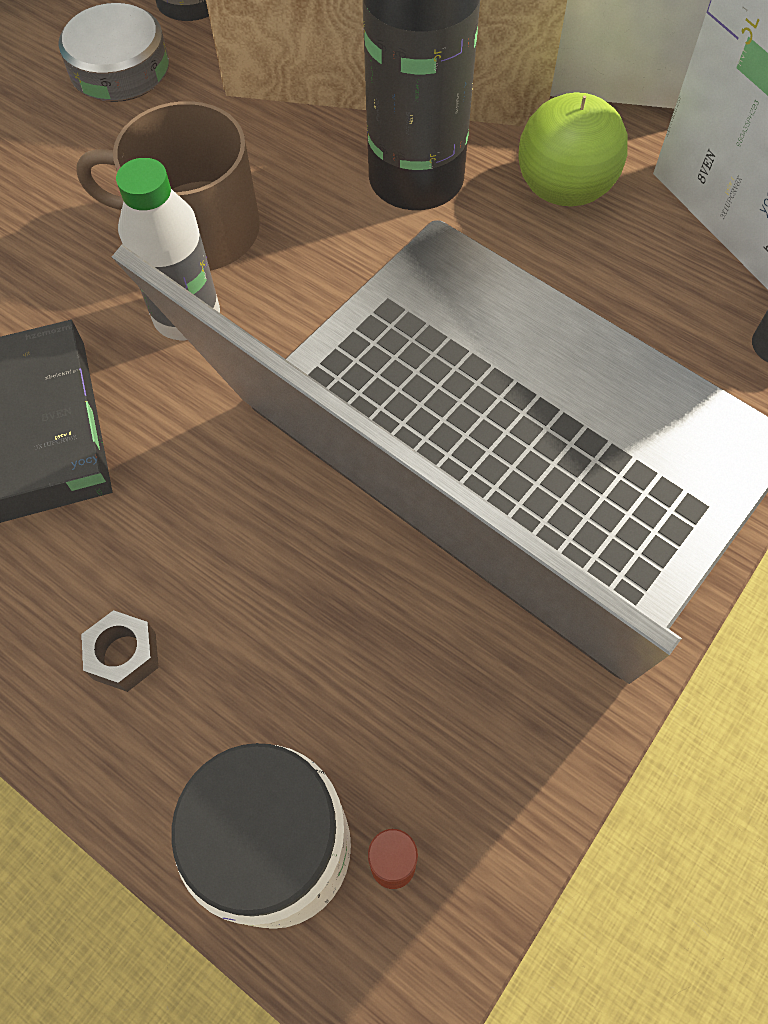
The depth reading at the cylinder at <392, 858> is 43 centimeters.
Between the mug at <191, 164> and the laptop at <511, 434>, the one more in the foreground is the laptop.
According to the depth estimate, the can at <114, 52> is 72 centimeters from the camera.
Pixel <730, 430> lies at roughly 59 centimeters from the camera.
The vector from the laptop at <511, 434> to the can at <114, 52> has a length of 46 centimeters.
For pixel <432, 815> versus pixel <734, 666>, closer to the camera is pixel <432, 815>.
